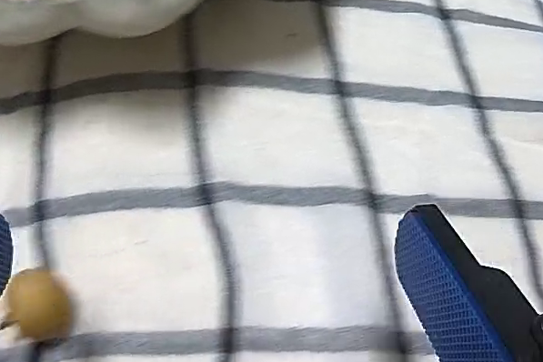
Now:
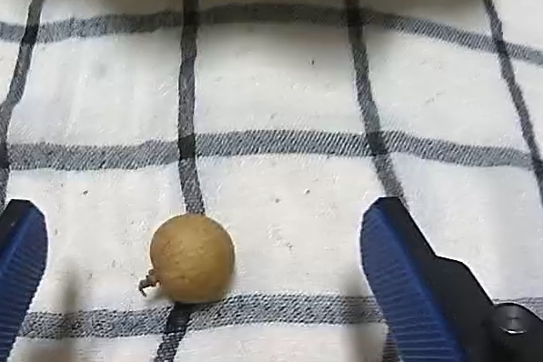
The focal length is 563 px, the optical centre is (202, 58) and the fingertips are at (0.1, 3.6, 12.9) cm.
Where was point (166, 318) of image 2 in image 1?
[28, 354]
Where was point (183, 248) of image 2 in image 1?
[24, 296]
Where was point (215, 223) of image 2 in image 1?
[56, 275]
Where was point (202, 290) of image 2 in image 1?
[47, 330]
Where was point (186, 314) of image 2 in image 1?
[43, 350]
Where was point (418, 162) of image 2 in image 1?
[247, 207]
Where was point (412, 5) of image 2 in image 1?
[250, 59]
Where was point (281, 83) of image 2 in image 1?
[122, 147]
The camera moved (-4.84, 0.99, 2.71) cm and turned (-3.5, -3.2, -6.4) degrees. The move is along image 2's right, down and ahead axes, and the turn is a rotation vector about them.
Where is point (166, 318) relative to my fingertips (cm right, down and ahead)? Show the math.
Match in image 1: (28, 354)
Lens distortion: too large to triangulate
Depth by eye ≈ 14.1 cm
Right of the camera ≈ -1.0 cm
Down from the camera ≈ 7.1 cm
From the fingertips = (right, down, depth) - fingertips = (-1.0, 7.1, 14.1) - (0.1, 3.6, 12.9) = (-1.1, 3.5, 1.2) cm
Is that point where the fingertips would close? no
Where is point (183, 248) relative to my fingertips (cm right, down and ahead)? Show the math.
Match in image 1: (24, 296)
Lens distortion: too large to triangulate
Depth by eye ≈ 13.4 cm
Right of the camera ≈ -0.5 cm
Down from the camera ≈ 4.7 cm
From the fingertips = (right, down, depth) - fingertips = (-0.5, 4.7, 13.4) - (0.1, 3.6, 12.9) = (-0.6, 1.1, 0.5) cm
Is that point where the fingertips would close? maybe
